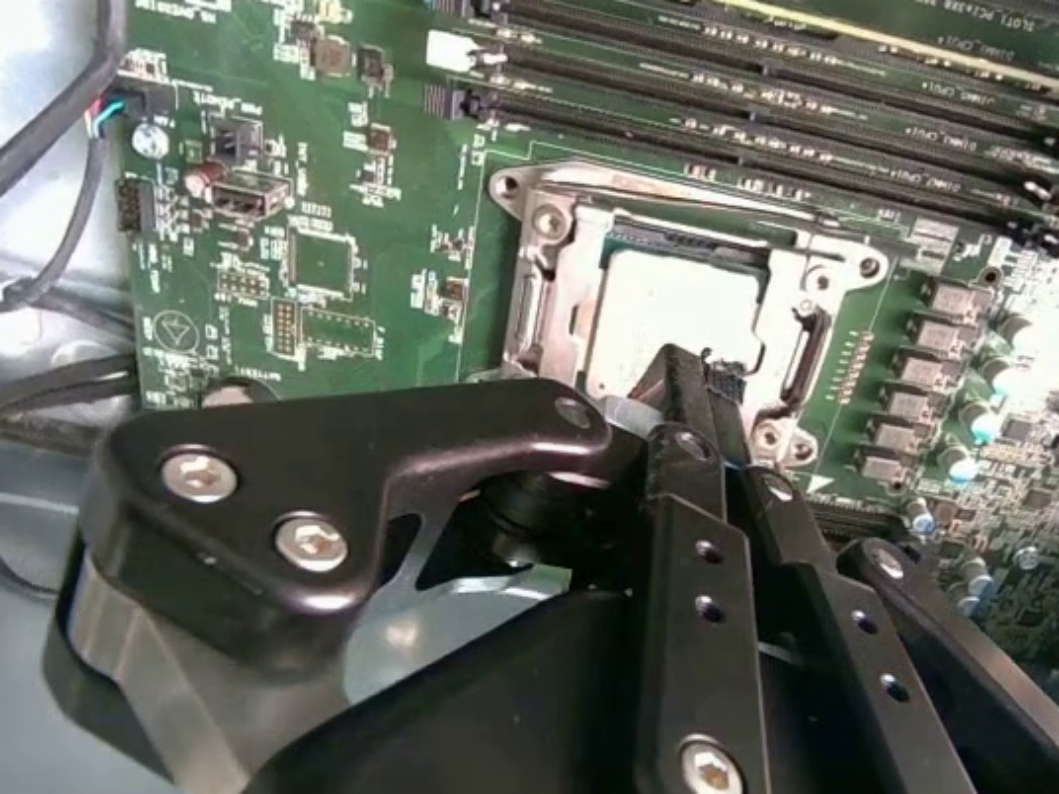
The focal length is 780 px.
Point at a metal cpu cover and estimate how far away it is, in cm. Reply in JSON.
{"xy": [617, 283], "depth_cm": 19.8}
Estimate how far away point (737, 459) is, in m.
0.136
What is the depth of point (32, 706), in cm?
18.1
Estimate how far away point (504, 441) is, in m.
0.101
